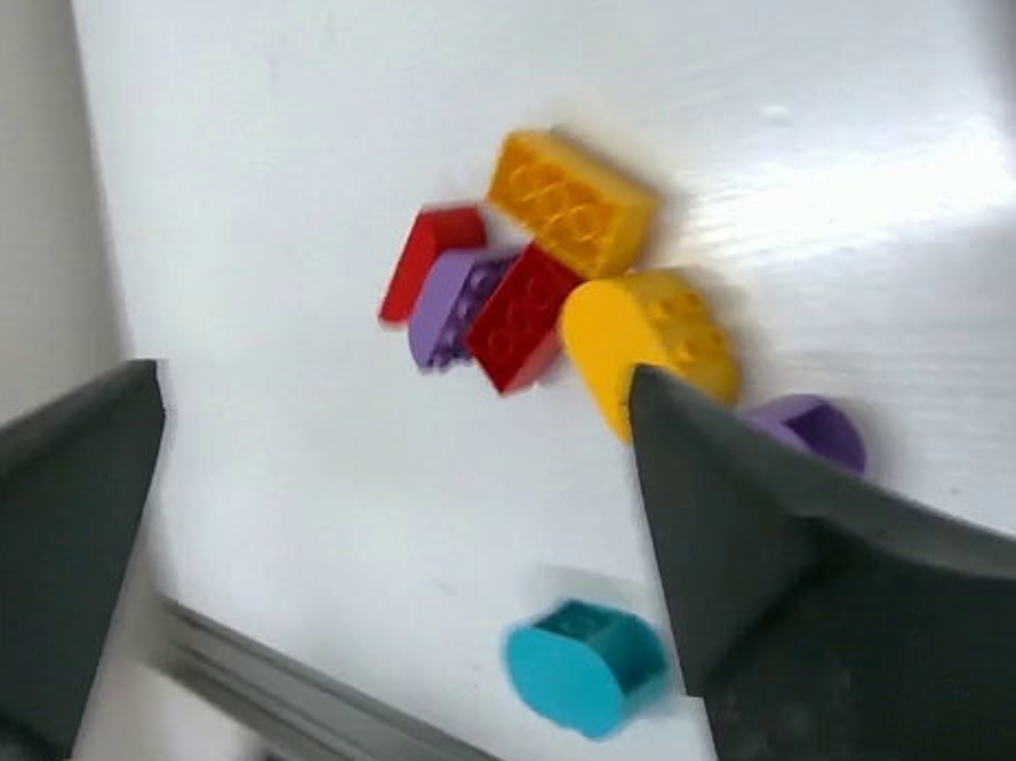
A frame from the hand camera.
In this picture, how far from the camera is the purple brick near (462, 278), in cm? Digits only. 35.5
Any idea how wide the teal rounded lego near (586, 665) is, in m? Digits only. 0.061
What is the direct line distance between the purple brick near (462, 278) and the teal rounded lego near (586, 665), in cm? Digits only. 15.8
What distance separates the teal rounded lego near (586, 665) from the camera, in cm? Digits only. 33.0
